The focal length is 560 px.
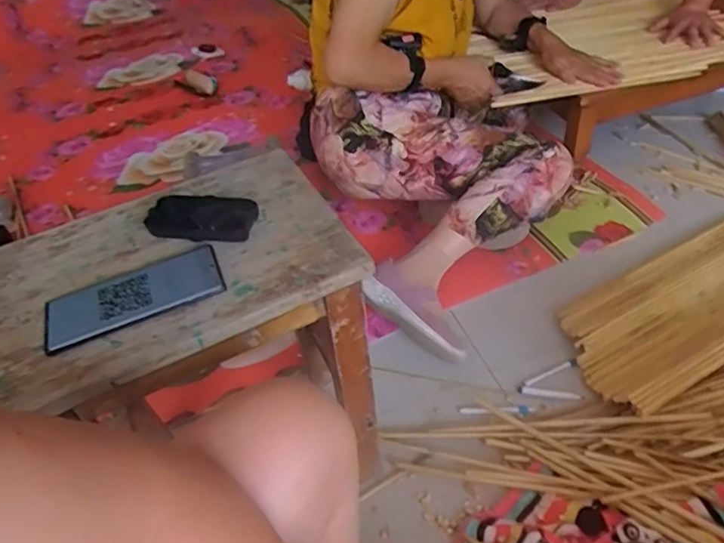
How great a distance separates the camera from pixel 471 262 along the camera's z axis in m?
1.134

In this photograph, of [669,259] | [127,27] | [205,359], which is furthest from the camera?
[127,27]

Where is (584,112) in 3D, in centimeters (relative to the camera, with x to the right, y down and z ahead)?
(45.5, -32.5, 113.0)

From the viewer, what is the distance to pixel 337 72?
39.81 inches

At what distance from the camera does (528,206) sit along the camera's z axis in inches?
40.45

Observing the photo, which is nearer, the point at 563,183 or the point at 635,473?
the point at 635,473

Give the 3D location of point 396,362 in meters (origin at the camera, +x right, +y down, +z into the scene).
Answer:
(0.064, 0.169, 1.027)

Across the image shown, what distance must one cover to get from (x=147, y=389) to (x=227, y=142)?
1.207 metres

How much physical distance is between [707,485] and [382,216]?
81.4cm

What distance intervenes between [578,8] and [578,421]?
1044 millimetres

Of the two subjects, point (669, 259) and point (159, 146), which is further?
point (159, 146)

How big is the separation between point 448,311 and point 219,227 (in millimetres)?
590

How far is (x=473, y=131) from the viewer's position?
1084 millimetres

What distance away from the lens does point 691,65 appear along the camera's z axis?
44.76 inches

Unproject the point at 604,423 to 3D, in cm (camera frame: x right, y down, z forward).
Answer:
(36.4, 22.8, 82.8)

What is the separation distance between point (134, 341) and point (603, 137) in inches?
51.51

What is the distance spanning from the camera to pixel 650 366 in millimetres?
895

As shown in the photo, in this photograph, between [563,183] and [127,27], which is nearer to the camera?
[563,183]

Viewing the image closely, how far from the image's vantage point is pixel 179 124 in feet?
5.571

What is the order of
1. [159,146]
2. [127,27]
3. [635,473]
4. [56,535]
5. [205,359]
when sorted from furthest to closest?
[127,27] → [159,146] → [635,473] → [205,359] → [56,535]

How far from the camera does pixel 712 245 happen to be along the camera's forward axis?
1059 mm

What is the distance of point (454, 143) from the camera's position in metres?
1.081

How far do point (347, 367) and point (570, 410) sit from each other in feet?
1.437
